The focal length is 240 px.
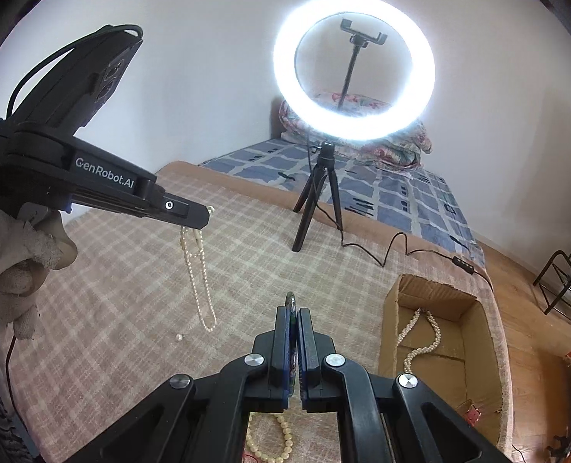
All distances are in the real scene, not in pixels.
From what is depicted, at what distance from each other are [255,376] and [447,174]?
1.693m

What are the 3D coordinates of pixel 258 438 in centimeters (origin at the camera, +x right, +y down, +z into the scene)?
(-2.8, 20.7, 17.0)

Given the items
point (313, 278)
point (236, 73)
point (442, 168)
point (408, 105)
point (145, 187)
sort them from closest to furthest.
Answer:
point (145, 187)
point (408, 105)
point (313, 278)
point (236, 73)
point (442, 168)

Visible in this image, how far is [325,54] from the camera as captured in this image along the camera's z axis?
122.4 centimetres

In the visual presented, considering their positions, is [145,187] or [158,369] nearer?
[145,187]

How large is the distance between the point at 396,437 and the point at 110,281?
402 millimetres

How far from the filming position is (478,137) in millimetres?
1063

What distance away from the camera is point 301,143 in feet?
3.748

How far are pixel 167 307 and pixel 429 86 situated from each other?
0.483m

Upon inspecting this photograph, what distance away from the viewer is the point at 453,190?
4.299 ft

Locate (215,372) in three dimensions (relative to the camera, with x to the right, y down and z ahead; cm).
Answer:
(-8.0, 15.7, 22.5)

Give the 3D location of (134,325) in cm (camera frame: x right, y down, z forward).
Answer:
(-20.1, 11.9, 25.0)

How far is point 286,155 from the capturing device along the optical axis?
0.952 meters

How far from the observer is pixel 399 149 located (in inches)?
38.33

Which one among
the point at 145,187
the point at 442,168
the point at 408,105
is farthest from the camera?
the point at 442,168

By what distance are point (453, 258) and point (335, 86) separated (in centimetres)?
131.6

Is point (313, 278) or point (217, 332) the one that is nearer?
point (217, 332)

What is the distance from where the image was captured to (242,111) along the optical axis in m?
0.895

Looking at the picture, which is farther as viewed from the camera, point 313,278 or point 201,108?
point 201,108

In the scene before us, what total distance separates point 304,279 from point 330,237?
13.6cm

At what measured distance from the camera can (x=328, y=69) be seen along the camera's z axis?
4.178ft

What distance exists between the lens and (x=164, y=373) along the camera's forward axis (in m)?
0.210

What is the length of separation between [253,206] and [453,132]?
55.91 inches
